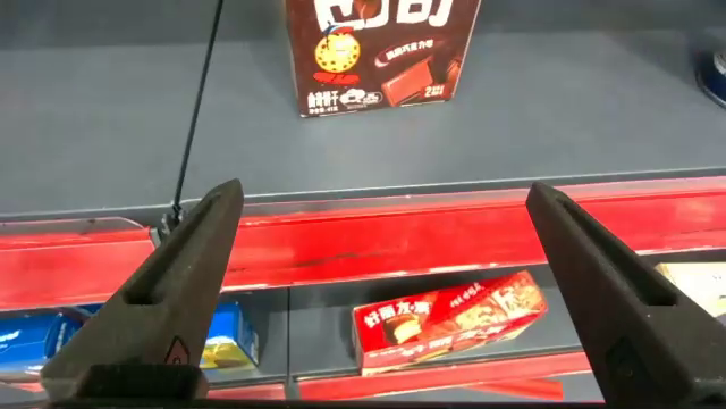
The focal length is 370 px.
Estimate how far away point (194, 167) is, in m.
0.19
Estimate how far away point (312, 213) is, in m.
0.17
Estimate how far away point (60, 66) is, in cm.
22.9
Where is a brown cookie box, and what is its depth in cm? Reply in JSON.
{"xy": [380, 51], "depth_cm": 18.6}
